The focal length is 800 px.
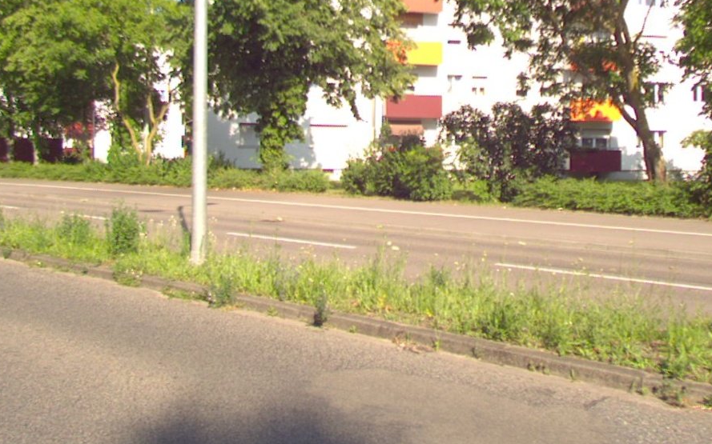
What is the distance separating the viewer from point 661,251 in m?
12.1

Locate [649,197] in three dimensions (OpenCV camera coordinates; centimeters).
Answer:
(668, -55, 1795)

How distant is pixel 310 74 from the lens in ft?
90.3

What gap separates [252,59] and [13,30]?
16.3 m

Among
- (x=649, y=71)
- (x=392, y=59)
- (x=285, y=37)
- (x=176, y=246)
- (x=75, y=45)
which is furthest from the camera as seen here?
(x=75, y=45)

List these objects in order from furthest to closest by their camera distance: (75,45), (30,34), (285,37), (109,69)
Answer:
(30,34) > (109,69) > (75,45) > (285,37)

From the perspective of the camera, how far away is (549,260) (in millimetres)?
10739

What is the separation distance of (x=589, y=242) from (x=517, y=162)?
9706 mm

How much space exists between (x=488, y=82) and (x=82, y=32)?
20.6m

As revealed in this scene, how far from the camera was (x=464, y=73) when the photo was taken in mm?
41729

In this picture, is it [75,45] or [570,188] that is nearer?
[570,188]

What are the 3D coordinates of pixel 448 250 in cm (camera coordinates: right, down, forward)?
(135, 39, 1156)

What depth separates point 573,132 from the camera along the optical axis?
73.6ft

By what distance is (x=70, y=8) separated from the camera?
32.1 metres

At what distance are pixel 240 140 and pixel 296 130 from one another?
44.6ft

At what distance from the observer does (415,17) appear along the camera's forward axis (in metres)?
40.9

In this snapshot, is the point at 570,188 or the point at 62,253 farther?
the point at 570,188

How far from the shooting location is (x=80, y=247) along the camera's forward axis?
9.85 metres

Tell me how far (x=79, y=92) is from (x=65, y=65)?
4165mm

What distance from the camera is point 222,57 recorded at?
26821 millimetres

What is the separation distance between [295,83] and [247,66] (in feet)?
5.94

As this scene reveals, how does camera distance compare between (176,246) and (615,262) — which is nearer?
(176,246)

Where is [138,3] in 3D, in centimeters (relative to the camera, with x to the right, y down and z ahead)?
(-877, -861, 3205)
